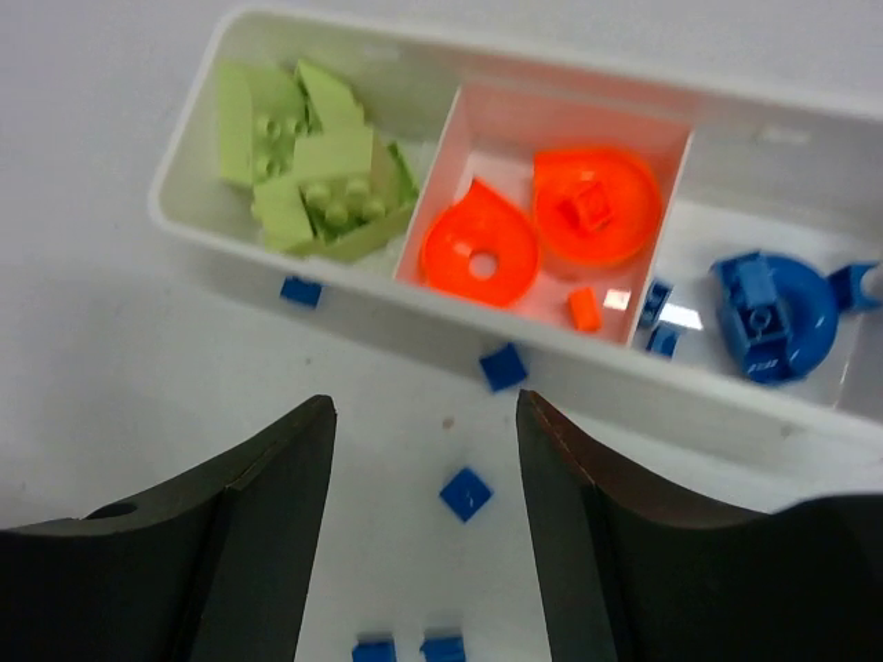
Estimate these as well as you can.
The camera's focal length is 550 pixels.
How far from the camera would you say the orange lego at 486,226 is?
22.0 centimetres

What's the grasp width for the blue lego at 467,493?
1.7 centimetres

Is the width of the lime green brick at 262,106 above 9 centimetres? (yes/no)
No

What's the z-distance of the small orange brick at 581,299 from the camera?
21.0 centimetres

